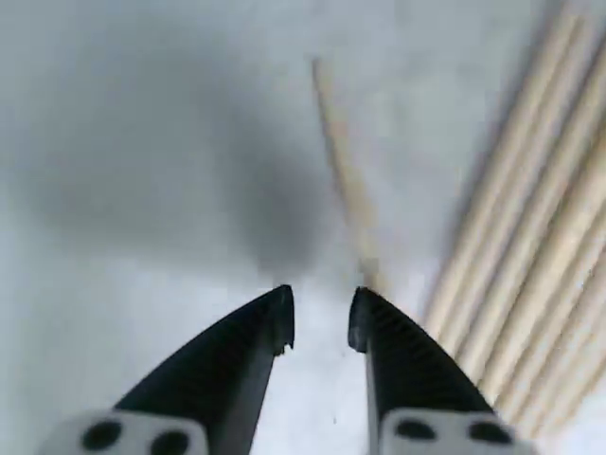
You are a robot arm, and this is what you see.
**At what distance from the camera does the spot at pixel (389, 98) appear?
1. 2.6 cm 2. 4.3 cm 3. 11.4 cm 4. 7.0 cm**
3. 11.4 cm

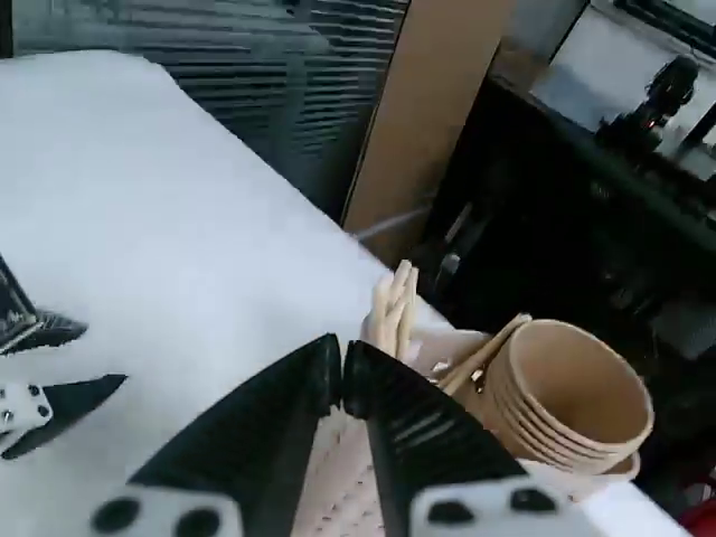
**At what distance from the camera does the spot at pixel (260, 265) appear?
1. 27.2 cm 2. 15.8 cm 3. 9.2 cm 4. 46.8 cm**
4. 46.8 cm

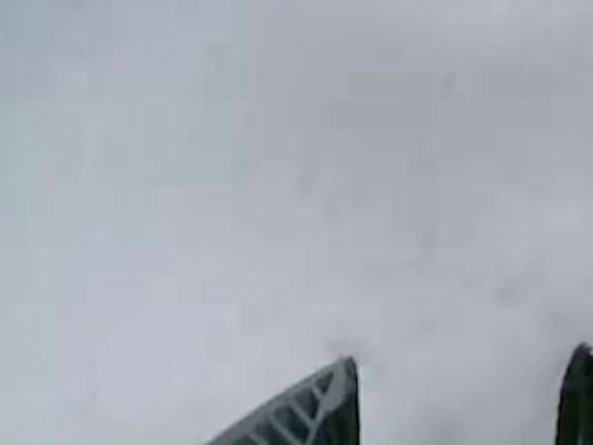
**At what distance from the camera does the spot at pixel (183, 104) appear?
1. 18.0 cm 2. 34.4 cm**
2. 34.4 cm

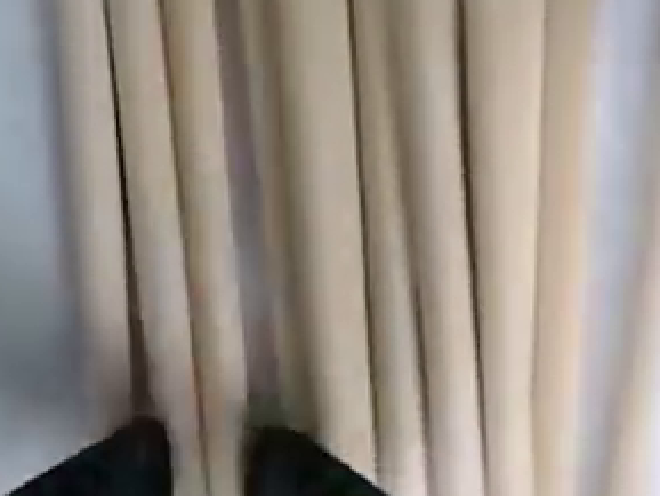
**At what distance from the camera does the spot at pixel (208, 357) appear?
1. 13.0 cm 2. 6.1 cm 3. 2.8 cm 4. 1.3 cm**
1. 13.0 cm

